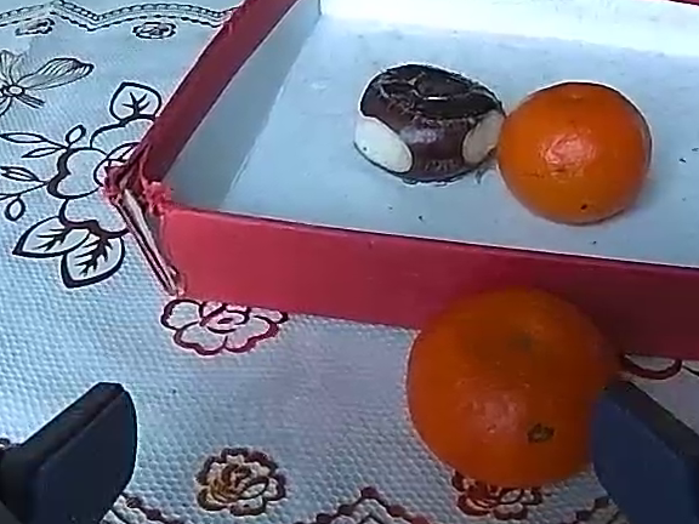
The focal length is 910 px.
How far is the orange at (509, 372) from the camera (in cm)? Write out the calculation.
Actual size ≈ 4.0 cm
Edges: (475, 478), (536, 291)
Apparent size = √((536 − 475)² + (478 − 291)²) = 197 px
Depth = focal length × actual size ÷ apparent size = 910 × 4.0 ÷ 197 = 18.5 cm
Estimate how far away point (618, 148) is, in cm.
24.2
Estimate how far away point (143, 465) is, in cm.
18.1
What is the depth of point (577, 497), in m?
0.18
